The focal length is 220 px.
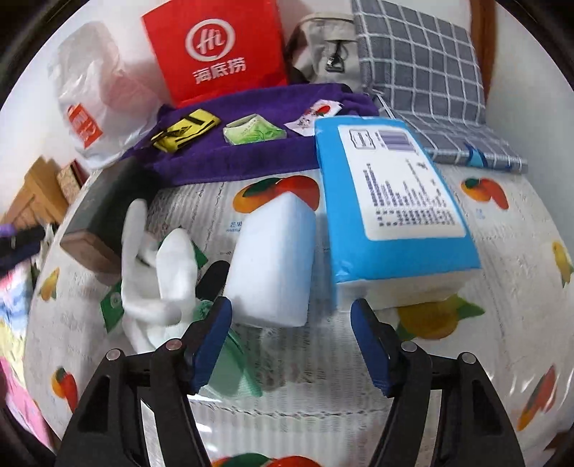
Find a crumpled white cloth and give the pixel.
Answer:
(158, 280)

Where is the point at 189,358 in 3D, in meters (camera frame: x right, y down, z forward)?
(-0.036, 0.040, 0.065)

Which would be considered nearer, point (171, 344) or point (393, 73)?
point (171, 344)

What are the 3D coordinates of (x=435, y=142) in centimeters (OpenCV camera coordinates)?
(16.9, -12.0, 19.9)

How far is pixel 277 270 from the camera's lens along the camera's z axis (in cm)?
11.4

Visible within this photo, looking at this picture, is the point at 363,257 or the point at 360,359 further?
the point at 360,359

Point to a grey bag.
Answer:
(323, 43)

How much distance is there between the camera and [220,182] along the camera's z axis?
9.13 inches

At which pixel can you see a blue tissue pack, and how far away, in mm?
[395,201], 113 mm

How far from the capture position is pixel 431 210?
10.7 cm

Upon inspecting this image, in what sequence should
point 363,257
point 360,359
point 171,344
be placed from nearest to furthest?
point 171,344, point 363,257, point 360,359

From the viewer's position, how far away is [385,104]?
0.769 feet

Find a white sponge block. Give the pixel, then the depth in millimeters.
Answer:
(273,266), 115 millimeters

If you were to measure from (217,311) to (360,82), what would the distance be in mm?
390

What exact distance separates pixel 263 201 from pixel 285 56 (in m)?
0.301

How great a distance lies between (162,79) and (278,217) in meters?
0.433

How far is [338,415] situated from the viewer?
0.335 feet

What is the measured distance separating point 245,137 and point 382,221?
19.3 cm

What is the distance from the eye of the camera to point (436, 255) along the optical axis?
0.307 ft

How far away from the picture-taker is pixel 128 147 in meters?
0.321

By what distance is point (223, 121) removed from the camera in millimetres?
317

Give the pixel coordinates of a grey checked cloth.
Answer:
(420, 72)
